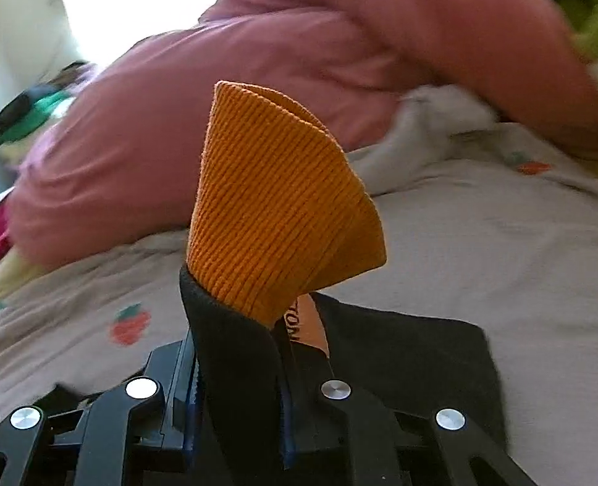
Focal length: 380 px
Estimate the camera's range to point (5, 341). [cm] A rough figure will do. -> 41
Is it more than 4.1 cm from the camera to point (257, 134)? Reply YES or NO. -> YES
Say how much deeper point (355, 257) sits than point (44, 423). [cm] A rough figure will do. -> 4
